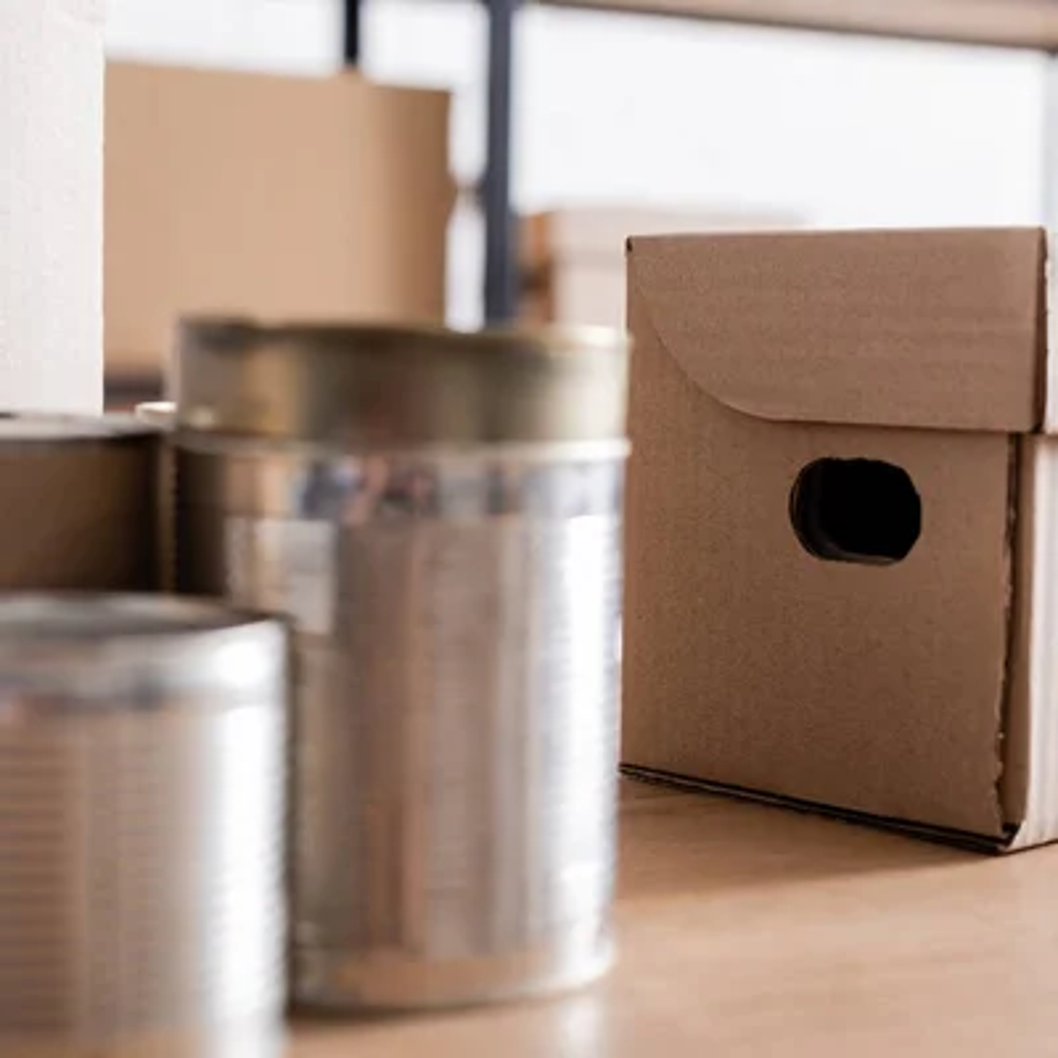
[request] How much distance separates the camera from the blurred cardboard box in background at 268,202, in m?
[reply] 2.975 m
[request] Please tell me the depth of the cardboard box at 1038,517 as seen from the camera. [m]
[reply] 1.269 m
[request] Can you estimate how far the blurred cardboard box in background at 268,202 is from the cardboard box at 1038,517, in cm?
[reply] 184.3 cm
